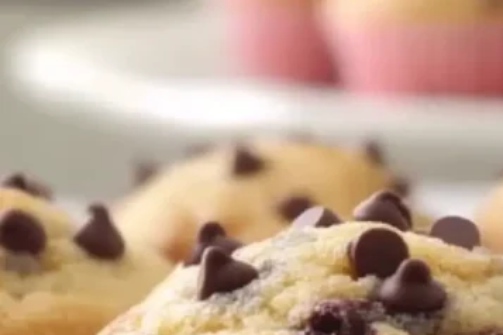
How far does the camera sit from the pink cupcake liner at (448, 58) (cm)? Estimated at 80.7cm.
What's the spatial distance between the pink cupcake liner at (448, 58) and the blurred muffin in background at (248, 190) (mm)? About 255mm apart.
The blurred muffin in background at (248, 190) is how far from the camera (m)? Roughly 0.561m from the viewpoint.
